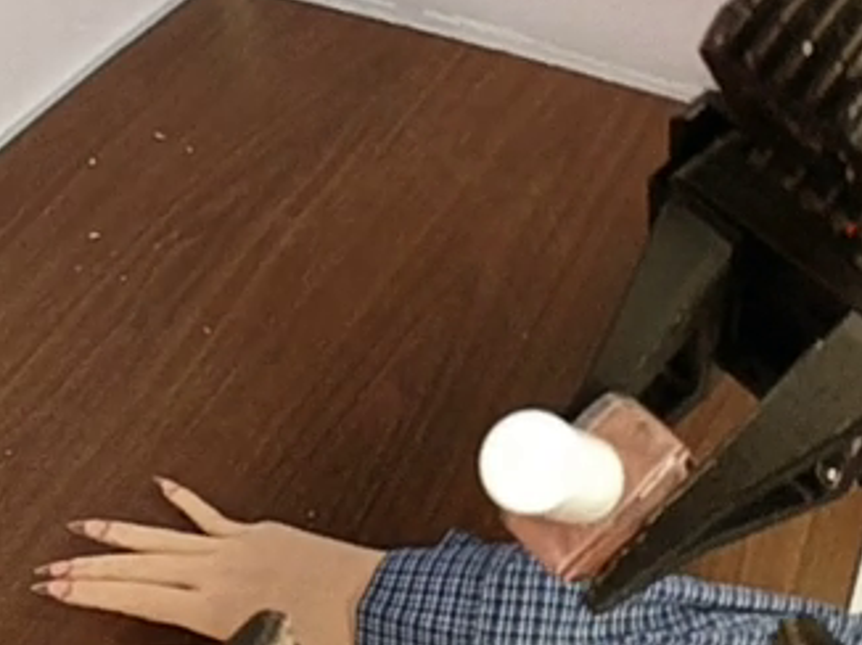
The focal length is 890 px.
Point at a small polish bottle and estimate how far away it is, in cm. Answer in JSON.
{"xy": [575, 490], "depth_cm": 13.9}
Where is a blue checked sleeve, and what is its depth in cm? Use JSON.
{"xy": [469, 625], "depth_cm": 35.0}
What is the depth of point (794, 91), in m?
0.118
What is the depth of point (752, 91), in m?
0.130
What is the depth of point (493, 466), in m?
0.134
